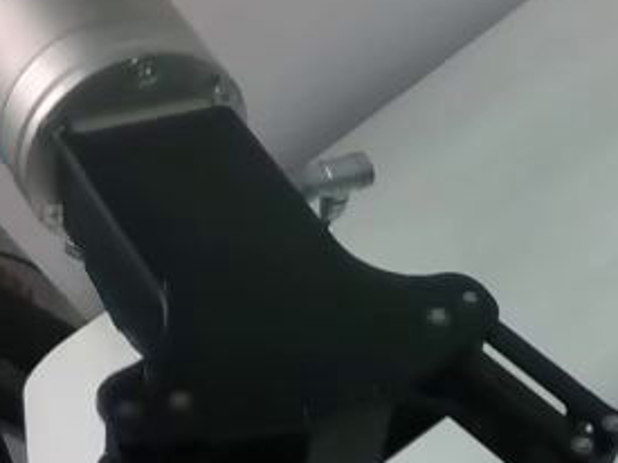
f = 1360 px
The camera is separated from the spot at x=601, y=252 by 539 mm.
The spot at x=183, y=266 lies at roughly 285 mm from the camera.
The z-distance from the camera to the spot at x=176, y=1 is 771 mm.
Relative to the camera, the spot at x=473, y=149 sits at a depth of 687 mm.
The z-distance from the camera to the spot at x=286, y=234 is 295 mm.
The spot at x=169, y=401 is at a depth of 261 mm.
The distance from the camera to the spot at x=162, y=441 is 257 mm.
